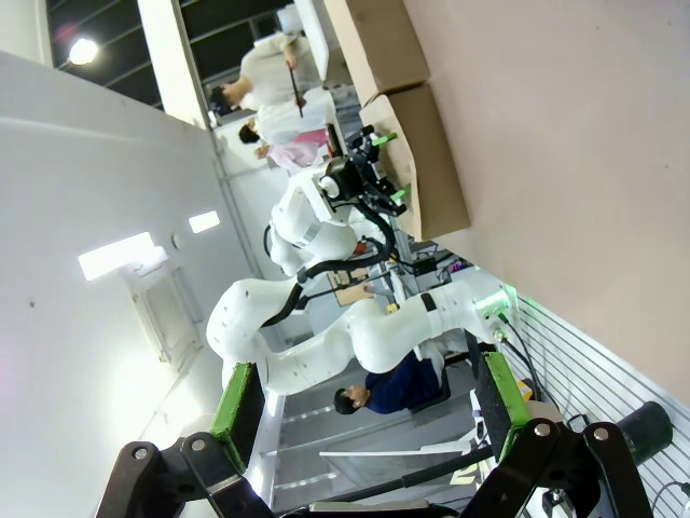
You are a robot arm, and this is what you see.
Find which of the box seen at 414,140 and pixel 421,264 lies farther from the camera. Pixel 421,264 is farther.
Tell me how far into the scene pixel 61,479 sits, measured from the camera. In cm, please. Maybe 135.5 centimetres.
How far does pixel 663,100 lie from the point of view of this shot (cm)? 16.6 centimetres, roughly.
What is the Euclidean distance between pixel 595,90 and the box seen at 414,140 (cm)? My estimate is 36.1 centimetres.
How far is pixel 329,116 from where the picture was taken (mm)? Roughly 2299 millimetres from the viewpoint.
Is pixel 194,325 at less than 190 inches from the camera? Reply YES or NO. YES
